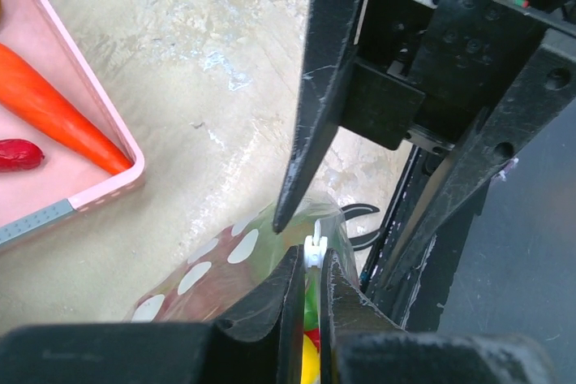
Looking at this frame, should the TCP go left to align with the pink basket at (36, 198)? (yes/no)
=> Yes
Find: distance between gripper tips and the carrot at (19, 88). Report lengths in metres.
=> About 0.347 metres
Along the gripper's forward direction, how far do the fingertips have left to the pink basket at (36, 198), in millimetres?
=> About 141 millimetres
